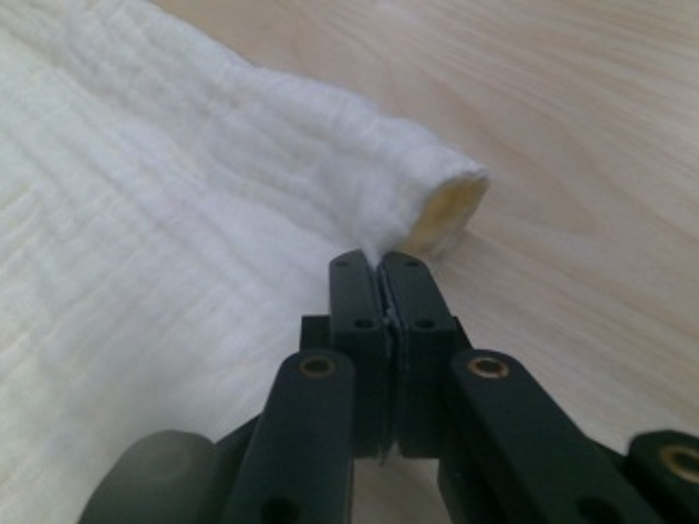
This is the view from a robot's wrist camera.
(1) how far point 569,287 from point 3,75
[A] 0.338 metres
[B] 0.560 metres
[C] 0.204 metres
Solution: C
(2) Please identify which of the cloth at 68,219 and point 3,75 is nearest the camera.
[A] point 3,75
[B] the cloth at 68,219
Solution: B
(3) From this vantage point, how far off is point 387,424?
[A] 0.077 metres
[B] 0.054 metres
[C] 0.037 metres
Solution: A
